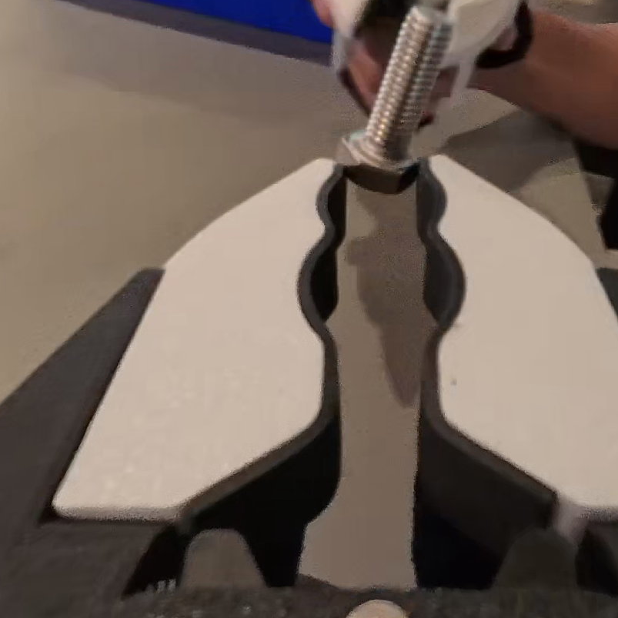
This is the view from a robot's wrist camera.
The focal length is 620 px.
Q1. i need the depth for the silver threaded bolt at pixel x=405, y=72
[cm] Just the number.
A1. 10.8

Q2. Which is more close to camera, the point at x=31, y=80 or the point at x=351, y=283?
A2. point at x=351, y=283

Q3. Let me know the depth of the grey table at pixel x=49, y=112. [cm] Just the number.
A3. 38.7

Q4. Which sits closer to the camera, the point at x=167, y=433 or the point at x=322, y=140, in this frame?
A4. point at x=167, y=433

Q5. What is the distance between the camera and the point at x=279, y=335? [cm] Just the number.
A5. 8.5

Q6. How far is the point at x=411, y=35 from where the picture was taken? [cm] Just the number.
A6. 10.4

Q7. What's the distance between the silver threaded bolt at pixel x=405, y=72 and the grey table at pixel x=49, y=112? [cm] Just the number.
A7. 33.8

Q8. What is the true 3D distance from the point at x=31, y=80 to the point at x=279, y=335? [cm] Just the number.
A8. 38.9

